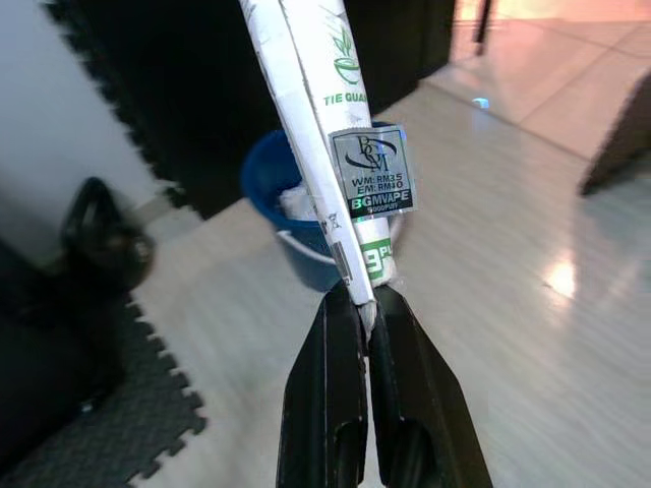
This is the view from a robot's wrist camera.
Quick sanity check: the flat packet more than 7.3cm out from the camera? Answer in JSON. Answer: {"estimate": true}
